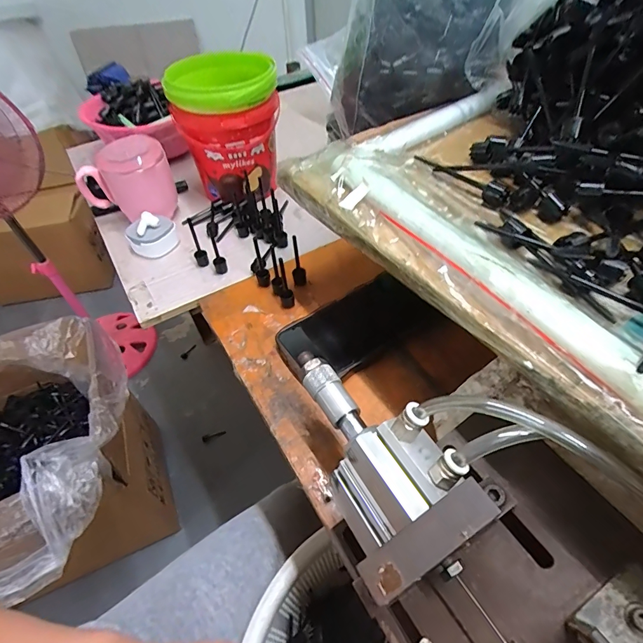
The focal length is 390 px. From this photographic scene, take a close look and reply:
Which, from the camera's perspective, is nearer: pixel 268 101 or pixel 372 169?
pixel 372 169

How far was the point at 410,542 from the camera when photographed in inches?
7.26

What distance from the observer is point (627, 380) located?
0.176 metres

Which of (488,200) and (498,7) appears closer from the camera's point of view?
(488,200)

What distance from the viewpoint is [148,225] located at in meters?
0.473

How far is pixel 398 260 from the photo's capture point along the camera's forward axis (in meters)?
0.264

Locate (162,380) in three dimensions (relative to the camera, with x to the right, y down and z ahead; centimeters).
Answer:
(-50.3, 18.6, 124.2)

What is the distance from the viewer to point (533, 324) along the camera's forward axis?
207 millimetres

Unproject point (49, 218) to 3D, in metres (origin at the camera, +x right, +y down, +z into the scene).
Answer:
(-0.881, -0.334, 1.272)

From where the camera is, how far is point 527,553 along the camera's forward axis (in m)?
0.224

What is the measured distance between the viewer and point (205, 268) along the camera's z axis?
46.8cm

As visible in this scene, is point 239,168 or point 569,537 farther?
point 239,168

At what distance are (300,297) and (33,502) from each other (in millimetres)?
464

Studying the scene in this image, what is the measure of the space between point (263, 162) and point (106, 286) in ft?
4.046

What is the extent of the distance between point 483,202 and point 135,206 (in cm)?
44.5

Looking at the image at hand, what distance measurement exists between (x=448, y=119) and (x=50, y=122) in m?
1.449

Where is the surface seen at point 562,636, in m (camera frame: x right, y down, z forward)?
(0.125, 0.163, 0.203)

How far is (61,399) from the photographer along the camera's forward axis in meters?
0.869

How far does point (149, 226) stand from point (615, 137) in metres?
0.455

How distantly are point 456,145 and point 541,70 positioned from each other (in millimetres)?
82

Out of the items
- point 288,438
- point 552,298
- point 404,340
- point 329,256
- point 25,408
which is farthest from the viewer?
point 25,408

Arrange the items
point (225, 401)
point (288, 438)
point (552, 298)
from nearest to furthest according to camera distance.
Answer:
point (552, 298) < point (288, 438) < point (225, 401)

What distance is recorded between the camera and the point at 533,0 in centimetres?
30.8
